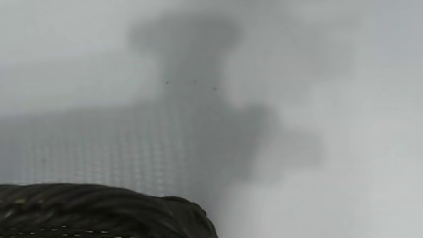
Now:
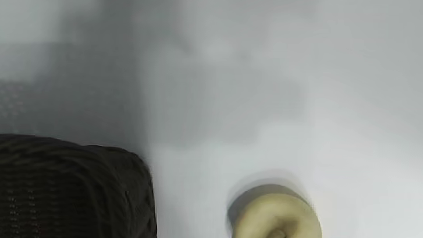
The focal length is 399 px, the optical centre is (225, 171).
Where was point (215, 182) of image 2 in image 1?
out of view
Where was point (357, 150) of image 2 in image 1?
out of view
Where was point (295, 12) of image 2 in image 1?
out of view
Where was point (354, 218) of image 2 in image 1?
out of view
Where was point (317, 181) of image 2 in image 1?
out of view
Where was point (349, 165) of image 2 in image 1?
out of view
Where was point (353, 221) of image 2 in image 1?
out of view
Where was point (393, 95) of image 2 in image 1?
out of view
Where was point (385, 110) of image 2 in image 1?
out of view
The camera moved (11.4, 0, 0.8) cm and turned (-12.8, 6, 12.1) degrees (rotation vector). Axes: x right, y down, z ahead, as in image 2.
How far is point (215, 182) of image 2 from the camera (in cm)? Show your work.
Match in image 1: out of view, so can't triangulate
Depth ~ 31.4 cm
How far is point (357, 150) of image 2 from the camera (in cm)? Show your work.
Match in image 1: out of view, so can't triangulate
Depth ~ 29.1 cm
